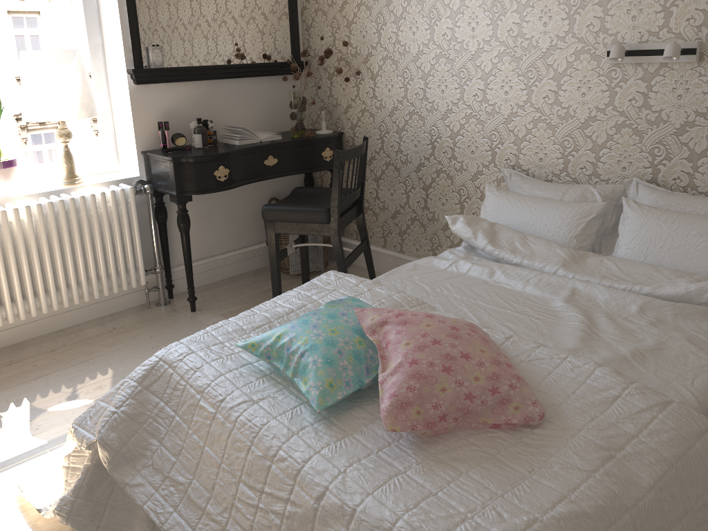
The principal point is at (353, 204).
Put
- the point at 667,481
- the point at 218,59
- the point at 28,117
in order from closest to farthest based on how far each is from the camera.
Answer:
the point at 667,481 → the point at 28,117 → the point at 218,59

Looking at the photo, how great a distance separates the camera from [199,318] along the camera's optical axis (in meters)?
3.10

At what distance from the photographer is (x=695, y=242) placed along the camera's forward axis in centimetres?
197

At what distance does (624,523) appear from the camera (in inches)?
41.3

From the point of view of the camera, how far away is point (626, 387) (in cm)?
133

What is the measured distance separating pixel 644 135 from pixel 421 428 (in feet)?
5.44

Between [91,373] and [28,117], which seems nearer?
[91,373]

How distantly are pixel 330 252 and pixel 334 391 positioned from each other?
2608 mm

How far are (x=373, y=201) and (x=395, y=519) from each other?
2586mm

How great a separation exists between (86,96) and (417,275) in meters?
1.84

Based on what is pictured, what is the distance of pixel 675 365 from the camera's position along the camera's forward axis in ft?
5.03

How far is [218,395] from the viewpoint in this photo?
147 cm

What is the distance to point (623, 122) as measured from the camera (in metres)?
2.40

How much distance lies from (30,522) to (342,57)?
2646mm

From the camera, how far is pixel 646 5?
225 centimetres

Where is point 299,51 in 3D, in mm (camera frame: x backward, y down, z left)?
(-3741, -936, 337)

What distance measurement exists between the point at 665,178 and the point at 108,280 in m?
2.57

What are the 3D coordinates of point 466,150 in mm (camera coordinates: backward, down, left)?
(-2995, -264, -552)

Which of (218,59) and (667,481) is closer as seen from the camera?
(667,481)

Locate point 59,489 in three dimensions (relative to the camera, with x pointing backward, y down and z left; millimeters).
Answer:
(-1787, 837, 864)

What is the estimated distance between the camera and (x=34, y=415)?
2.29 meters

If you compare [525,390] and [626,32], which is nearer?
[525,390]

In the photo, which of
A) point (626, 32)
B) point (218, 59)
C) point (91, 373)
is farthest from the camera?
point (218, 59)
